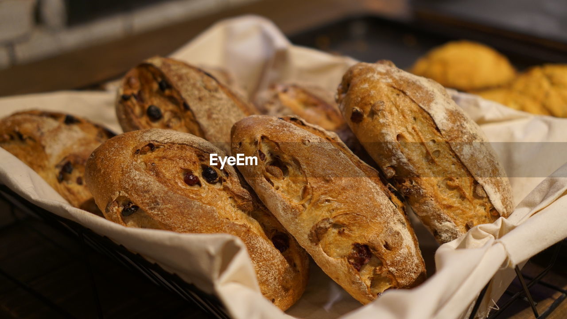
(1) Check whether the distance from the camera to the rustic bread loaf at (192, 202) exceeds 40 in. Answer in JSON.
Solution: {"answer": false}
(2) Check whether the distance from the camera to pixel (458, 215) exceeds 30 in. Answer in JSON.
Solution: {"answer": false}
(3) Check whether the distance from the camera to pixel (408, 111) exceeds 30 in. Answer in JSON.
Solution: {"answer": false}
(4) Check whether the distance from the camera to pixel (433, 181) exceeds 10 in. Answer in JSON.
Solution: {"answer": true}
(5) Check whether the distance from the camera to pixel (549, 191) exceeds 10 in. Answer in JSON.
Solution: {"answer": true}
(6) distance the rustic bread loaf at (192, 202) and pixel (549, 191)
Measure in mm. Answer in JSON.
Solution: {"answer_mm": 245}
